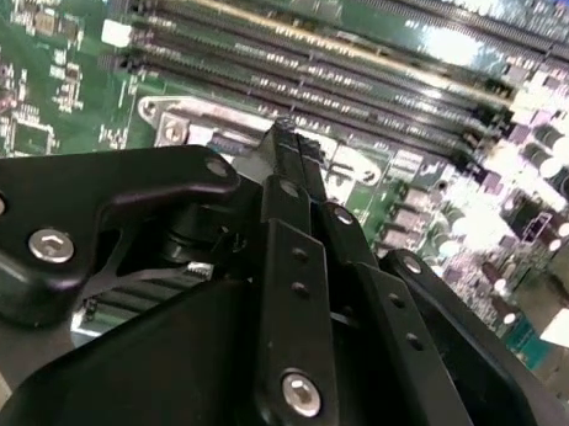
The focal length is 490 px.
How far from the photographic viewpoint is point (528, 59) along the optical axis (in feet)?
0.589

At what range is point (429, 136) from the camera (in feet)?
0.652

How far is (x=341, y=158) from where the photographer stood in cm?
20.2

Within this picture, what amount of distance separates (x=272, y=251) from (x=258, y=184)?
38 mm

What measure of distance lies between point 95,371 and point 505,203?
0.199 metres

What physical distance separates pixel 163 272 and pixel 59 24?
12.3 centimetres

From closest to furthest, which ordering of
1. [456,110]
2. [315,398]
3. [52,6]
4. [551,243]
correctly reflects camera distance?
[315,398], [52,6], [456,110], [551,243]

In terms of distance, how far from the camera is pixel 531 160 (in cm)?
20.8

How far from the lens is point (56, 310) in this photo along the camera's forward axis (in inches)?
2.73

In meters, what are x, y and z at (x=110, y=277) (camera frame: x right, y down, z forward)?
(-0.034, 0.013, 0.094)

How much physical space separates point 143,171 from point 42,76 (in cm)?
11.9

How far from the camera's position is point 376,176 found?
20.9 cm

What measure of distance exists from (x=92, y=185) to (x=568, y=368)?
9.09 inches

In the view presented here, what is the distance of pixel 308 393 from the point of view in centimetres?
6.5

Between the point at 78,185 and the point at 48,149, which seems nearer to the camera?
the point at 78,185

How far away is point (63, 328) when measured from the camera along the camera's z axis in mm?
72

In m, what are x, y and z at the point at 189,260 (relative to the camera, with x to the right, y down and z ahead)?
(-0.021, 0.010, 0.107)

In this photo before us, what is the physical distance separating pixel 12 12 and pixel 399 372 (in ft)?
0.593

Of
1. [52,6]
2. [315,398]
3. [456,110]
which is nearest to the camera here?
[315,398]

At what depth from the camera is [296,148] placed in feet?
0.489

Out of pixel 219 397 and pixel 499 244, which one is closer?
pixel 219 397

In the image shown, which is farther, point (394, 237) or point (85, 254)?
point (394, 237)

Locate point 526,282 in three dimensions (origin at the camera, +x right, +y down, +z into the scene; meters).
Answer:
(0.112, 0.032, 0.236)
